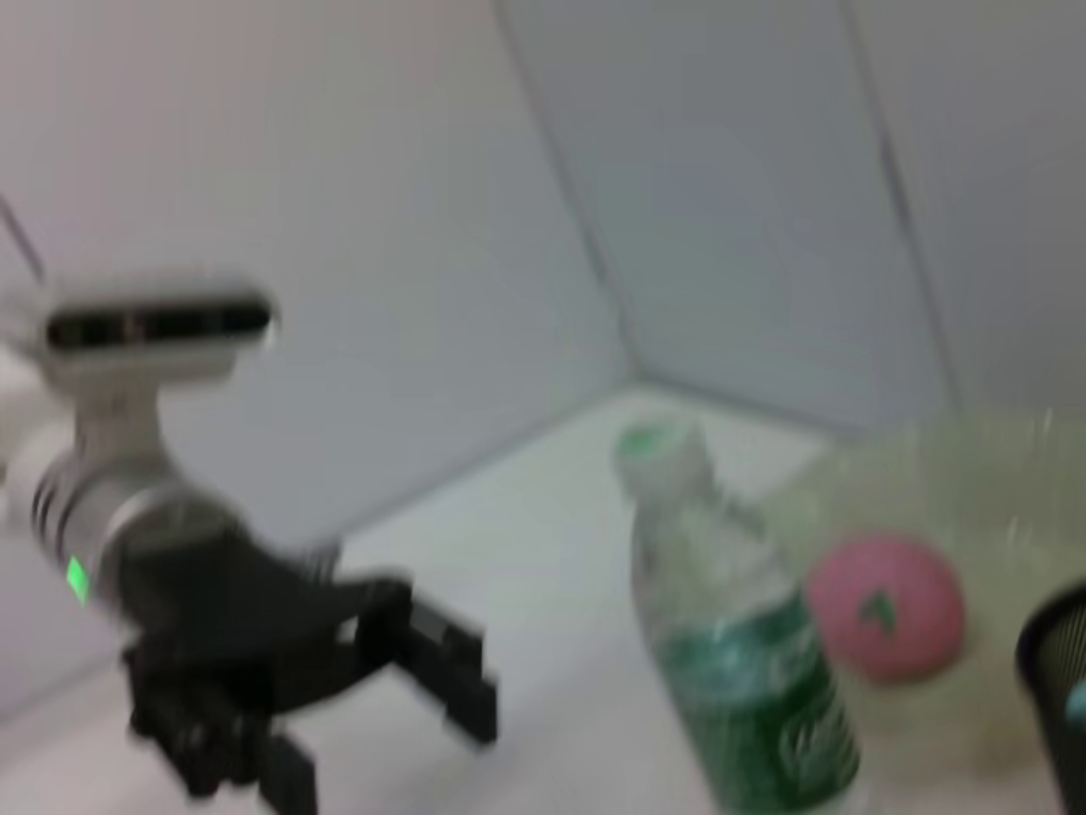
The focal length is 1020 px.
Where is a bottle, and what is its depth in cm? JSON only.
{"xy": [718, 598], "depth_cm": 34.2}
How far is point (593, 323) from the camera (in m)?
0.92
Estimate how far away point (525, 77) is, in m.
0.84
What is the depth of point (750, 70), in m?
0.58
